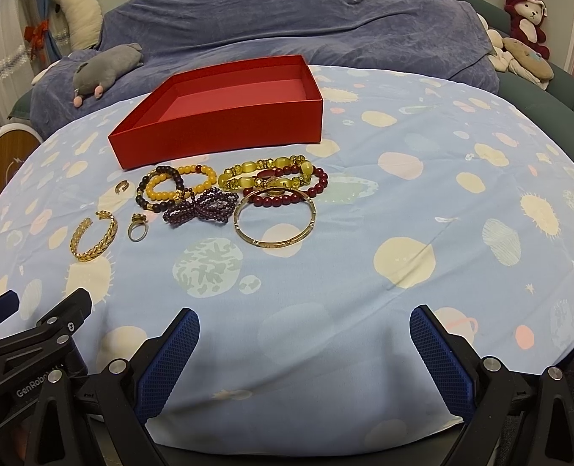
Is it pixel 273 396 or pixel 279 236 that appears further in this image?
pixel 279 236

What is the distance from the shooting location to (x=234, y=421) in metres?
0.111

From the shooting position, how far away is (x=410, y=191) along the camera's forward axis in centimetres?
21.0

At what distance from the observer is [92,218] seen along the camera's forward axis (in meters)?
0.223

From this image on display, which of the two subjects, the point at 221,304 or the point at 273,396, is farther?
the point at 221,304

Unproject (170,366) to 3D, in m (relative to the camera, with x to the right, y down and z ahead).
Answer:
(-0.045, 0.050, 0.084)

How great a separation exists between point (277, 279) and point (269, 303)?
1.8 centimetres

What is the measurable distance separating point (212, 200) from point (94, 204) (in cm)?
15.8

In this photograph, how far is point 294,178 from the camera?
0.723 feet

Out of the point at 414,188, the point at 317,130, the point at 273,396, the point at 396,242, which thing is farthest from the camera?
the point at 317,130

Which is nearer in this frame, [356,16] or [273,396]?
[273,396]

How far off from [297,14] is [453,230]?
130.8cm

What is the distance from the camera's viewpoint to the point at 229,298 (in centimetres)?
15.9

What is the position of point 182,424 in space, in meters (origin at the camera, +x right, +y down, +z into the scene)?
(-0.060, 0.105, 0.108)

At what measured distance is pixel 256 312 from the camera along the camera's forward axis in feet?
0.498

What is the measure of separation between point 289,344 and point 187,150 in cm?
22.4

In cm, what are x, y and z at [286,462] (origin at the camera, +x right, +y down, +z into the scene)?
(-0.3, 11.8, 9.7)

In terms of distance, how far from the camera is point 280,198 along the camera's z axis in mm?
209

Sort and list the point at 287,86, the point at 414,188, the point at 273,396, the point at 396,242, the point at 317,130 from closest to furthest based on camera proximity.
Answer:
1. the point at 273,396
2. the point at 396,242
3. the point at 414,188
4. the point at 317,130
5. the point at 287,86

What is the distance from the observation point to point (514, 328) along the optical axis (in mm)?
119

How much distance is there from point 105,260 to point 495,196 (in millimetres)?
371

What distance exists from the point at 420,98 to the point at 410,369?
0.415m

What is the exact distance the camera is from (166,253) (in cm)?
18.6
